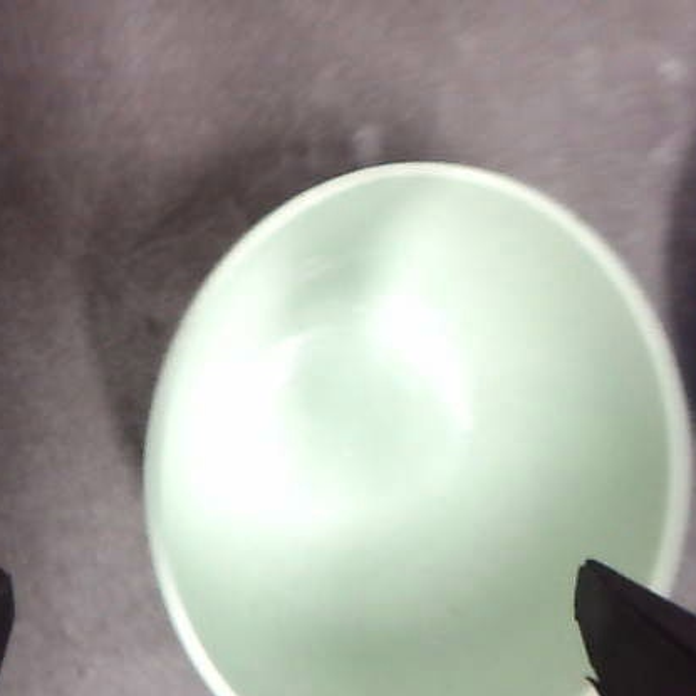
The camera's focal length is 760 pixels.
[request] How much does the wrist need to advance for the fingertips to be even with the bowl at [418, 468]? Give it in millimeters. Return JSON.
[reply] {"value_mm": 99}
[request] Q: lateral offset of the bowl at [418, 468] from the end effector's fingertips. Give it in millimeters. Return JSON. Positive means right.
[reply] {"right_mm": 35}
